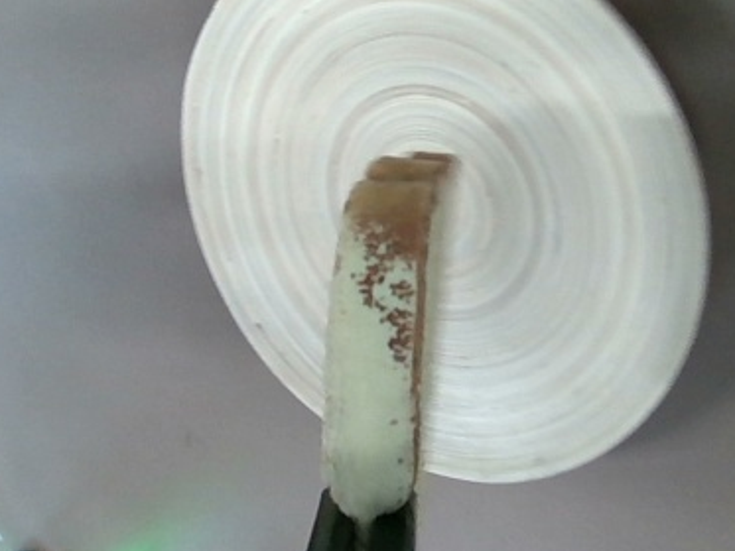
(1) how far past point (416, 38) is point (233, 182), depth-wise
Solution: around 9.0 cm
(2) How much farther off is point (268, 174) than point (663, 99)?
Solution: around 15.5 cm
(3) Which is nearer to us in this shot, point (546, 522) or point (576, 63)?
Solution: point (576, 63)
(4) Find out if point (314, 311) is farther than 100 cm from the camera
Solution: nope
(5) Estimate, in the real 3D scene, the distance from point (268, 174) to point (576, 63).
Solution: around 19.9 cm
